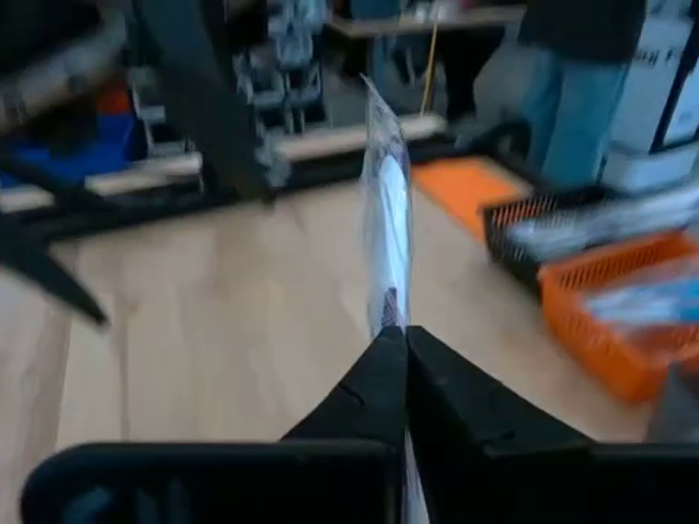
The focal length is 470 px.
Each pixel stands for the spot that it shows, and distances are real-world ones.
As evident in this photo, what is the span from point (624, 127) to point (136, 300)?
243.4 cm

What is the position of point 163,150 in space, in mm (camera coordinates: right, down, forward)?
(-824, -495, 2093)

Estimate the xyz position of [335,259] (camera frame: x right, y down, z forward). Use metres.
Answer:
(-0.014, -0.002, 0.491)

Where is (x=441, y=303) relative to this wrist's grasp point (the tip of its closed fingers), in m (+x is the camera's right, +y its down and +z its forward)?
(0.073, 0.019, 0.321)

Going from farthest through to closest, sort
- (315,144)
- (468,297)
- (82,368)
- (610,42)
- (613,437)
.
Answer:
(610,42), (315,144), (468,297), (82,368), (613,437)

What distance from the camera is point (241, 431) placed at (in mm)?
327

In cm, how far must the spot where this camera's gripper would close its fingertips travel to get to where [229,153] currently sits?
7.8

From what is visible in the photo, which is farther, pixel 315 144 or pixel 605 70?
pixel 605 70

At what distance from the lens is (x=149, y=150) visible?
208.7 cm

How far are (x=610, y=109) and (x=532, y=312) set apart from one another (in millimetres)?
1659

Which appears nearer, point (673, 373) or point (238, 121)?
point (238, 121)

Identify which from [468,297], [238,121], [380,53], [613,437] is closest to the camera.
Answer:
[238,121]

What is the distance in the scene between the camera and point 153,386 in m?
0.361

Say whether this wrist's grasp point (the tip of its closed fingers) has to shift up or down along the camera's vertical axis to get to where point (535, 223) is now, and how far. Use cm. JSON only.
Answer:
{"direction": "up", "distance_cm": 5.7}

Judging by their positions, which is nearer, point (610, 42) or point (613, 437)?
point (613, 437)

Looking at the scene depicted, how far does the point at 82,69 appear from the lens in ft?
0.504

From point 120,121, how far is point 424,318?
2083 millimetres

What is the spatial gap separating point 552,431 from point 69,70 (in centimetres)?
17.1

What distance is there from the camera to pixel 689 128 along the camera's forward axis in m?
2.193

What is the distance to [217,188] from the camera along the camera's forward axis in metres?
0.583

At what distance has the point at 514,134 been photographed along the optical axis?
692 mm

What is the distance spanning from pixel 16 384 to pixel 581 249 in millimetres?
488

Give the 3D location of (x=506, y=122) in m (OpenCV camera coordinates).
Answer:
(0.228, -0.202, 0.681)

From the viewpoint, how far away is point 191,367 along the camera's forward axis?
14.78 inches

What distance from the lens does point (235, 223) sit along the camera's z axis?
1.816ft

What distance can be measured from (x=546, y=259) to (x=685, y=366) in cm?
13.9

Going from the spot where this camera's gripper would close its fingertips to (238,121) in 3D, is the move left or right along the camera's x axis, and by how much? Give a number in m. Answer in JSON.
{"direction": "left", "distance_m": 0.046}
